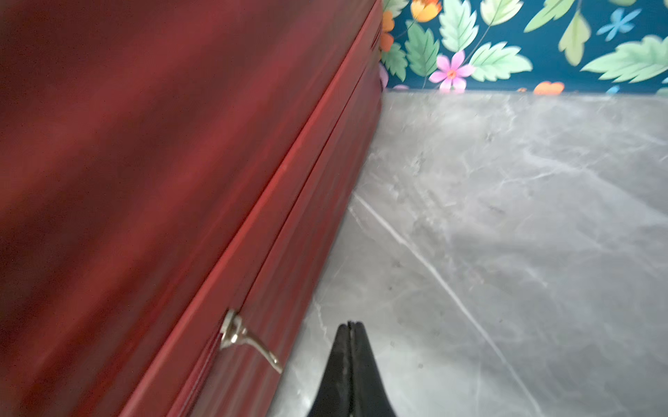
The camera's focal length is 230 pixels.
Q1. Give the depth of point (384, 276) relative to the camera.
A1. 233 mm

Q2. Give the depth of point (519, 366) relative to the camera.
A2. 176 mm

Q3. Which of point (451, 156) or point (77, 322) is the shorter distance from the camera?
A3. point (77, 322)

